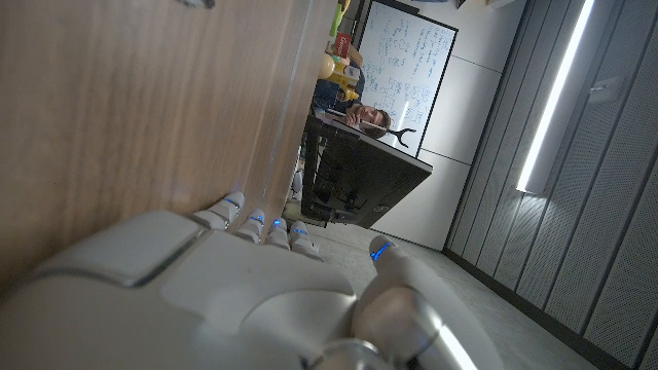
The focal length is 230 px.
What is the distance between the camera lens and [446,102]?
7.476ft

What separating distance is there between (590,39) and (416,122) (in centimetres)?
109.8

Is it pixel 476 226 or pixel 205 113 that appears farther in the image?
pixel 476 226

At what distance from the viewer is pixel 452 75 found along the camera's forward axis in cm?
225.2

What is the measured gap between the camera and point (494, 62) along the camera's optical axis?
2.233 m

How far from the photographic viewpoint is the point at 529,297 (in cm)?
146.6

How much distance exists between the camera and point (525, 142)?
5.899 ft

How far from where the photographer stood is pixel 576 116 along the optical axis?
4.836 ft

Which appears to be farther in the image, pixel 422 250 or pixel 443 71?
pixel 422 250

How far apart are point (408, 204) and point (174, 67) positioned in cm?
250.2

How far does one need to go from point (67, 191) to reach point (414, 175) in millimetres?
827

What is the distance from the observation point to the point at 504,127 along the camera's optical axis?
2.052 metres

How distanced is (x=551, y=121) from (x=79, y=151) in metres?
2.180

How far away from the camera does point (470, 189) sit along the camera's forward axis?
7.446ft

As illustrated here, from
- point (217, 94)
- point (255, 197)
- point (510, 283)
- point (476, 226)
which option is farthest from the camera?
point (476, 226)

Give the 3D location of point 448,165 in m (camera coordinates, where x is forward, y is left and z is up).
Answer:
(2.341, -1.277, 0.234)

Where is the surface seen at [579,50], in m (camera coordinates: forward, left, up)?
(1.464, -1.636, 0.829)

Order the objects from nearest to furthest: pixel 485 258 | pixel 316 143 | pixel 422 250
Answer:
1. pixel 316 143
2. pixel 485 258
3. pixel 422 250

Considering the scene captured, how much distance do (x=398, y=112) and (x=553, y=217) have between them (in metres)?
1.266

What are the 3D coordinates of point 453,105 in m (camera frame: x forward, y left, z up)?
(2.281, -1.295, 0.789)

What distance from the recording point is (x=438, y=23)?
1933 mm

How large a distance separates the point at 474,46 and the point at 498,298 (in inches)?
82.96

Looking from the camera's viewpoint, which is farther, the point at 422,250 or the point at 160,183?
the point at 422,250
